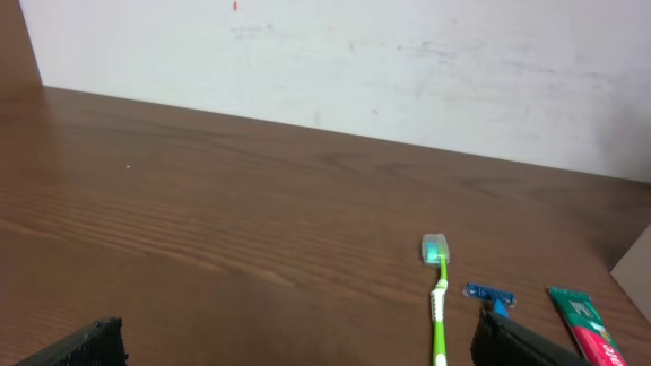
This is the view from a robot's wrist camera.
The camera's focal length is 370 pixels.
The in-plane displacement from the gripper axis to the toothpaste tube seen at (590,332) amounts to 23.5 cm to the right and 14.4 cm down.
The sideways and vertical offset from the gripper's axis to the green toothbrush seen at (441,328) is 11.7 cm to the right and 14.1 cm down.
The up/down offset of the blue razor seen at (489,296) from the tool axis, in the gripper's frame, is 14.3 cm down.
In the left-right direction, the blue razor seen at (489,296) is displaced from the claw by 17.5 cm to the right.
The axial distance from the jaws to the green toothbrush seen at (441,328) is 14.4 cm.
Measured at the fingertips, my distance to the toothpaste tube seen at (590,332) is 31.0 cm.
